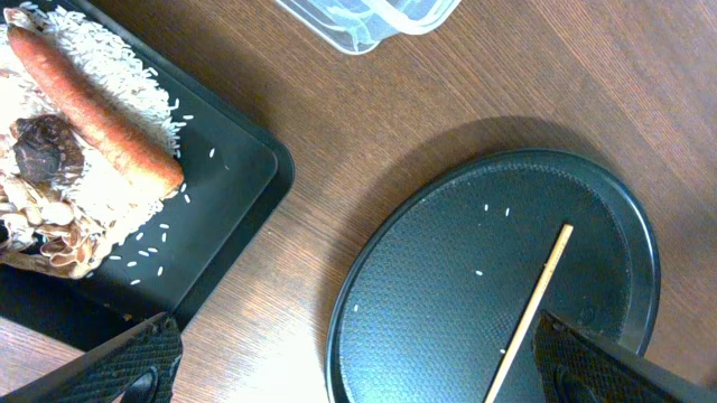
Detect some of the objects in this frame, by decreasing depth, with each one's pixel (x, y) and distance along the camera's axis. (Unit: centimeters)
1. wooden stick: [566, 232]; 36.1 cm
2. black round plate: [427, 311]; 34.2 cm
3. black rectangular tray: [236, 172]; 27.4 cm
4. white rice: [102, 56]; 23.0 cm
5. sausage: [142, 162]; 22.6 cm

